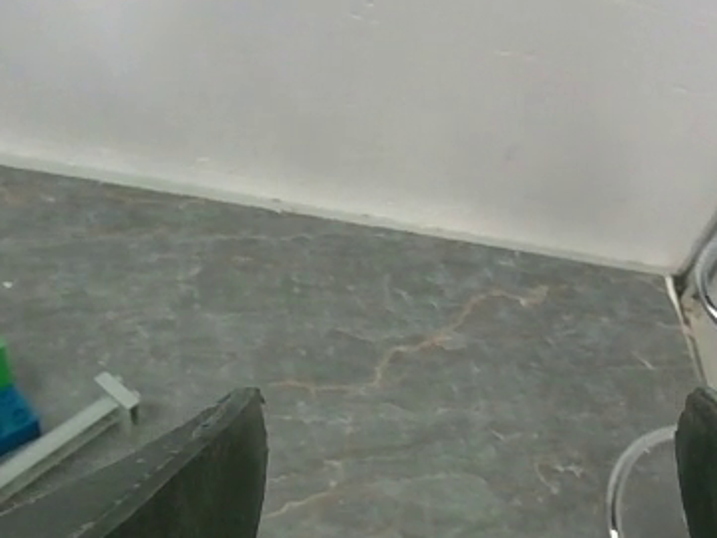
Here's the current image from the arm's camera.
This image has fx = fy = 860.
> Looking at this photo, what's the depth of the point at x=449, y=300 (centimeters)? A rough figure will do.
71 cm.
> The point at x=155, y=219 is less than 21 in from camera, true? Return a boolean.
False
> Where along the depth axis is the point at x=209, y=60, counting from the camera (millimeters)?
The depth is 684 mm.
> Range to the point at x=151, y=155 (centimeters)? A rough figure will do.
75 cm.
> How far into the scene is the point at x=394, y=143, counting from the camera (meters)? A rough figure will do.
Close to 0.72 m.
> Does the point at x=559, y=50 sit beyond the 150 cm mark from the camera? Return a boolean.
False
